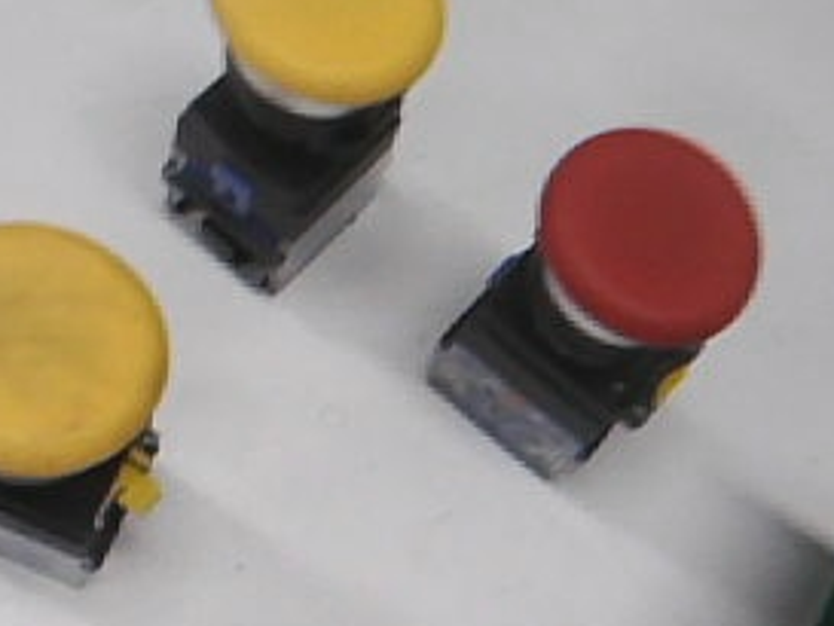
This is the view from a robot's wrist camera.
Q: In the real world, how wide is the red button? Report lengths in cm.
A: roughly 3.8 centimeters
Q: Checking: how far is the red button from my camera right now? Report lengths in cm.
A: roughly 23.8 centimeters
